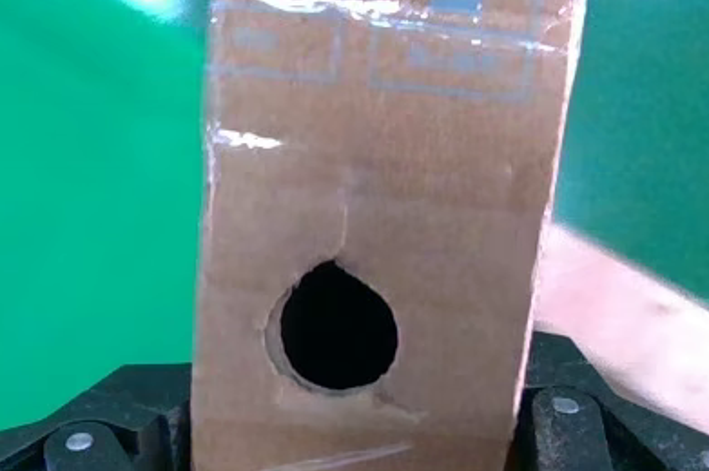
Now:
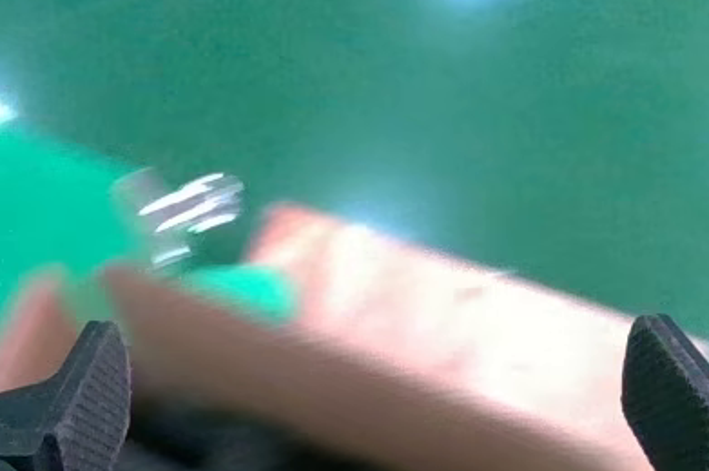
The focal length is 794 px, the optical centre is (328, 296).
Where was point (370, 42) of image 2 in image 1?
[685, 75]
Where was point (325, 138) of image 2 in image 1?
[628, 160]
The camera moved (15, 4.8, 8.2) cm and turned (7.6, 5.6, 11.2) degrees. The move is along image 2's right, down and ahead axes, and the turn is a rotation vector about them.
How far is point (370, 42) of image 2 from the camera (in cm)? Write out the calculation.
In image 1: (685, 75)
Lens distortion: small
Without the rotation = (685, 75) rotated by (-7.6, -5.6, -11.2) degrees = (550, 137)
Parallax in x = 550 - 370 = 180 px
Pixels from centre = 550 - 328 = 222 px
Depth = (focal length × move right - pixels from centre × move ahead) / parallax = (794 × 15 - 222 × 8.2) / 180 = (11910 - 1820.4) / 180 = 10089.6 / 180 = 56.1 cm
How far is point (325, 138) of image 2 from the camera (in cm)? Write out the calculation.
In image 1: (628, 160)
Lens distortion: small
Without the rotation = (628, 160) rotated by (-7.6, -5.6, -11.2) degrees = (518, 223)
Parallax in x = 518 - 325 = 193 px
Pixels from centre = 518 - 328 = 190 px
Depth = (focal length × move right - pixels from centre × move ahead) / parallax = (794 × 15 - 190 × 8.2) / 193 = (11910 - 1558) / 193 = 10352 / 193 = 53.6 cm
